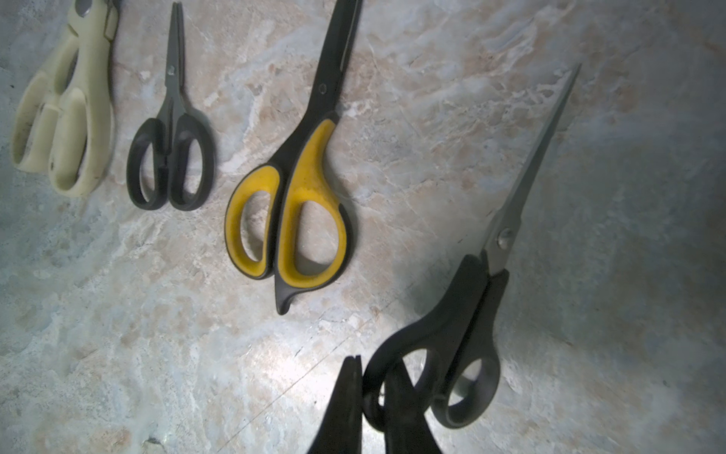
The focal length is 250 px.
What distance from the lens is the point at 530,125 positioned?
11.2 centimetres

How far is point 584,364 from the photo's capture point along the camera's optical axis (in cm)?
10.9

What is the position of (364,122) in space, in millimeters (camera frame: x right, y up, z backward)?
(-2, 47, -127)

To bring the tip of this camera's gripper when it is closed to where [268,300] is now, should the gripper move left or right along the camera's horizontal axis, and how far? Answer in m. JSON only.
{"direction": "left", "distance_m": 0.056}

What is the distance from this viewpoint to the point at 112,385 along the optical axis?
166 millimetres

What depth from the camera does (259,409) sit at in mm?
143

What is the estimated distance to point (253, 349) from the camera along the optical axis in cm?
14.3

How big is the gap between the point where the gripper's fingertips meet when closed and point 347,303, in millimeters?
40

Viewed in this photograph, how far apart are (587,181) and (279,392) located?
0.178m

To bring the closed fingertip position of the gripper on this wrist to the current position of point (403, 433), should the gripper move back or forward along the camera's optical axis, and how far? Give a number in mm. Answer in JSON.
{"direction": "back", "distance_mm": 33}

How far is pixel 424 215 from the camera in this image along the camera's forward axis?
0.400 ft

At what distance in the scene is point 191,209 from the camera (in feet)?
0.484

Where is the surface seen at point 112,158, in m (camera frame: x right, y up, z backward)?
(-0.162, 0.038, -0.161)

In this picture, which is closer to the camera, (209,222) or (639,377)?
(639,377)

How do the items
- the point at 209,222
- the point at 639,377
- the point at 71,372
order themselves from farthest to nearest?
the point at 71,372
the point at 209,222
the point at 639,377

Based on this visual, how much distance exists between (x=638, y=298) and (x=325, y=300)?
137 millimetres

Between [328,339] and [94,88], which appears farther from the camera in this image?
[94,88]

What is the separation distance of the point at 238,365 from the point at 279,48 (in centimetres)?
16.5

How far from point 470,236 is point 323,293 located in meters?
0.078

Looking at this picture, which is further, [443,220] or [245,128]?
[245,128]

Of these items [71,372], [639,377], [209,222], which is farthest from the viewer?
[71,372]

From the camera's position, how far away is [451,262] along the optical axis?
120 mm

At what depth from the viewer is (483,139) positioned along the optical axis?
11.6 cm

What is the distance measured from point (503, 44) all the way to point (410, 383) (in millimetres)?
134

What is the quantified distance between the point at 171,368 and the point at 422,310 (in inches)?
6.16

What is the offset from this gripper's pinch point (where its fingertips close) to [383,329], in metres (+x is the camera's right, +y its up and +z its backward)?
(0.007, 0.001, -0.032)

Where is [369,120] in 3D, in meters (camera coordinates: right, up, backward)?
(0.001, 0.048, -0.127)
